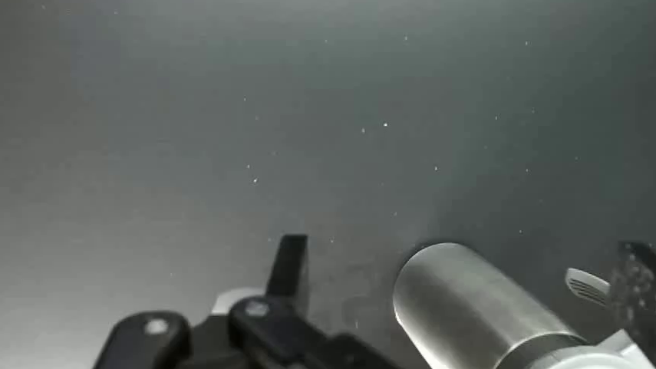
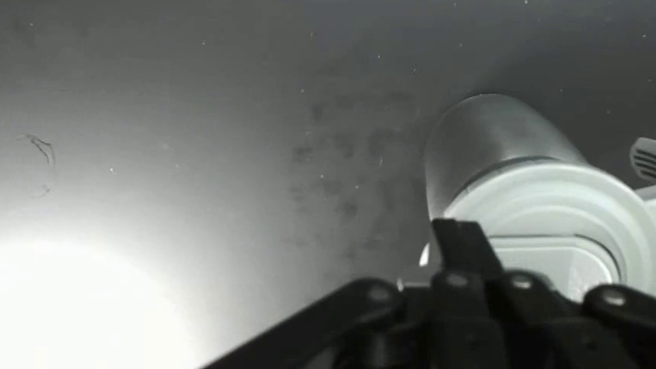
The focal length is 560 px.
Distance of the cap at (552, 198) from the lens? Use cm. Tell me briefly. The camera is 19.1 cm from the cap at (552, 198).
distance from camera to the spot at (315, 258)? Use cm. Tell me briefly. Close to 48.4 cm.
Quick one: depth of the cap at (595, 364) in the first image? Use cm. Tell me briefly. 27.1 cm from the camera.
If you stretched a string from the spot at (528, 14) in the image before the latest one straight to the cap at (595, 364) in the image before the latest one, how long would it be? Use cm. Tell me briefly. I'd say 32.6 cm.
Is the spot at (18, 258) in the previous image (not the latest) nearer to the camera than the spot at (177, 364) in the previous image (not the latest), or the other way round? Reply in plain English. Closer: the spot at (177, 364) in the previous image (not the latest)
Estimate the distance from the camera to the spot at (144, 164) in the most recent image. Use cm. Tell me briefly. Its depth is about 48.9 cm.
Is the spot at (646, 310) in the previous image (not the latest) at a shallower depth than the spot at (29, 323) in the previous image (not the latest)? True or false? True
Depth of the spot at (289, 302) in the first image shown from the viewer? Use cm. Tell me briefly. It's about 12.5 cm away.
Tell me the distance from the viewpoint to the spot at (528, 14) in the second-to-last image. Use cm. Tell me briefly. Depth: 48.9 cm.
